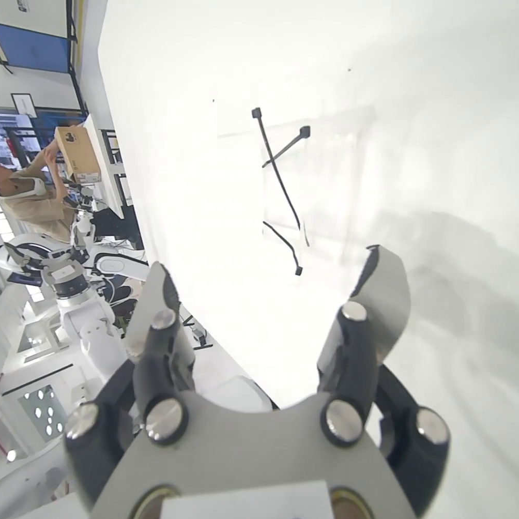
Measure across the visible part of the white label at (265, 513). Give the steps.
Physical size ≈ 3.2 cm
Endpoints: (161, 513), (332, 513)
Size in the image = 332 − 161 = 171 px
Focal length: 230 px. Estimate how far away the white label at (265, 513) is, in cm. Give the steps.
Depth = focal length × physical size / size in the image = 230 × 3.2 / 171 = 4.3 cm
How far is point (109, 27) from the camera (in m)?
0.401
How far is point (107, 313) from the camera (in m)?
0.604
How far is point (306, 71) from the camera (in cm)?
14.7
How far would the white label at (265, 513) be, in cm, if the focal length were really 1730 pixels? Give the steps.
Depth = focal length × physical size / size in the image = 1730 × 3.2 / 171 = 32.4 cm
